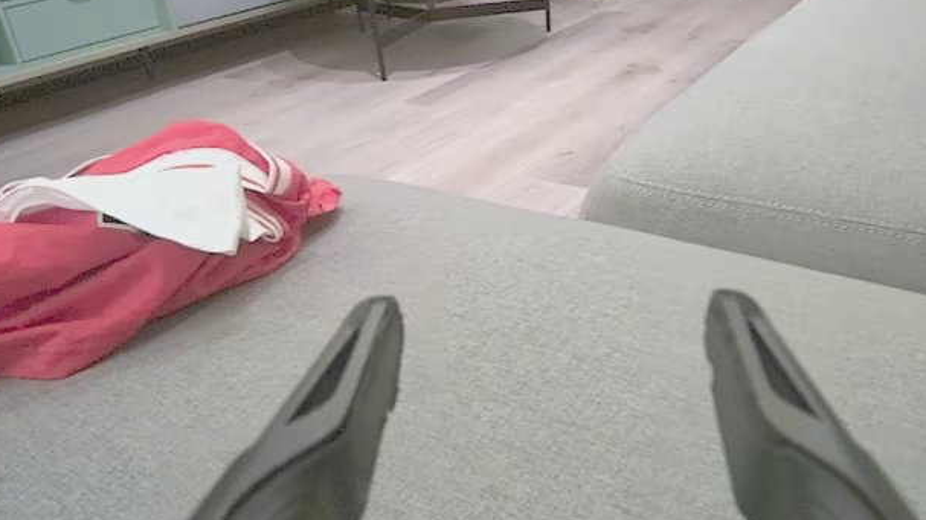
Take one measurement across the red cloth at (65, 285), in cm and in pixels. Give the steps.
True size ≈ 8.3 cm
Edges: (51, 209), (81, 368)
Apparent size = √((81 − 51)² + (368 − 209)²) = 162 px
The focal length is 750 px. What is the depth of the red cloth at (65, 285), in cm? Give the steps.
Depth = focal length × true size ÷ apparent size = 750 × 8.3 ÷ 162 = 38.4 cm
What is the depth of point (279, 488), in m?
0.077
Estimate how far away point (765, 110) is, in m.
0.701
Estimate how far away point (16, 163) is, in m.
1.753
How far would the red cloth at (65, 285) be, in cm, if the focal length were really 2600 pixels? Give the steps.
Depth = focal length × true size ÷ apparent size = 2600 × 8.3 ÷ 162 = 133.2 cm
